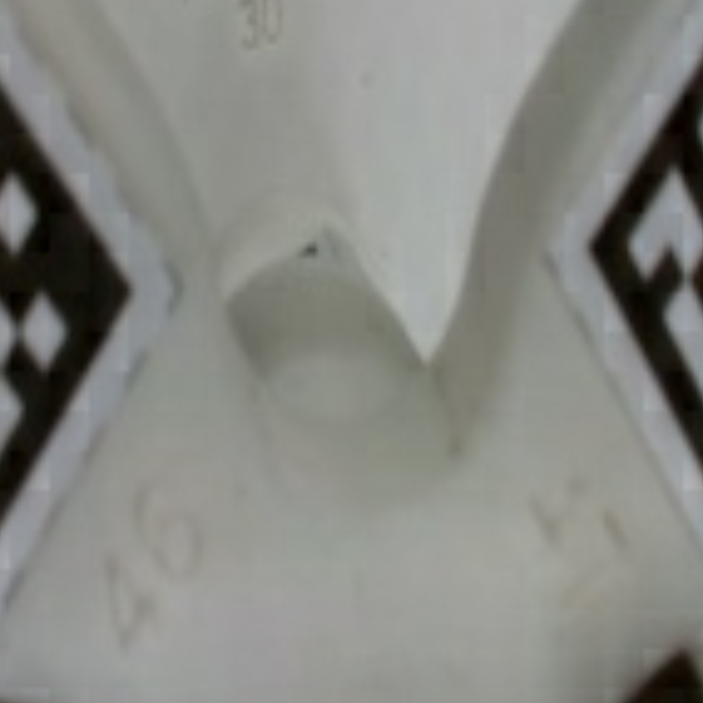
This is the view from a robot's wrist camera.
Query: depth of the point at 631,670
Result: 2.9 inches
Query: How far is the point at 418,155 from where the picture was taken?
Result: 6.9 inches
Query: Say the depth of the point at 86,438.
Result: 2.4 inches
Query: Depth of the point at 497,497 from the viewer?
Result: 2.6 inches
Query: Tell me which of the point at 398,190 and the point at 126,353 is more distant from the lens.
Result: the point at 398,190
